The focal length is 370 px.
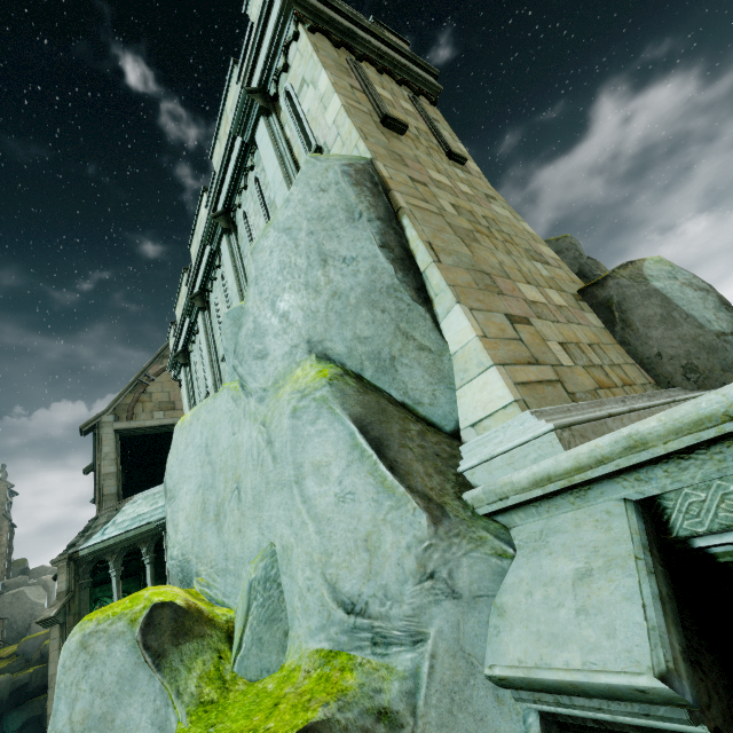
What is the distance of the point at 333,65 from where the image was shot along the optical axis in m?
6.29

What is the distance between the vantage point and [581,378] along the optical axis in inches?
148

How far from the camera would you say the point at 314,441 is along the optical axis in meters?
2.98

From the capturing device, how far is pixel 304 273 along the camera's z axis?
4.11 meters

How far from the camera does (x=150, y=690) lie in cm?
251

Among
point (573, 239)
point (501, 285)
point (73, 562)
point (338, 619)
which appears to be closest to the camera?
point (338, 619)

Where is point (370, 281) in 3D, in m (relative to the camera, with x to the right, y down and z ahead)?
(0.04, -0.87, 3.75)

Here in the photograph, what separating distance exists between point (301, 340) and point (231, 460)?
1.49m

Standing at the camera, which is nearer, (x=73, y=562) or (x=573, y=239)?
(x=573, y=239)

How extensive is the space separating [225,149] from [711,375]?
10573 mm

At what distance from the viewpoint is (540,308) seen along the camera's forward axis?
4.43 metres

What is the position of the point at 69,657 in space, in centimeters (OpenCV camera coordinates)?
(-222, 218, 274)

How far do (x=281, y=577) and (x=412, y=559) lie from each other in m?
1.21

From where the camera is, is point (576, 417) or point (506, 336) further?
point (506, 336)

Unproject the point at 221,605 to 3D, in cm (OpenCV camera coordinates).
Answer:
(-134, 221, 339)

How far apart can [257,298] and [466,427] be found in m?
2.89

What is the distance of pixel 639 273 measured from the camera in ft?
18.6

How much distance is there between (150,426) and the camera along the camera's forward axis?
18.0m

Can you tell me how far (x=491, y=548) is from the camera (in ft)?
7.45

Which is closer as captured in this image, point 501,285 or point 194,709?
point 194,709

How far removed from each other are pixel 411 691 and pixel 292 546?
3.94ft

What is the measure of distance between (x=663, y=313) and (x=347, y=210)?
15.6 feet

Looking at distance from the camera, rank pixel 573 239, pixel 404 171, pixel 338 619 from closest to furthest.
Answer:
pixel 338 619 → pixel 404 171 → pixel 573 239
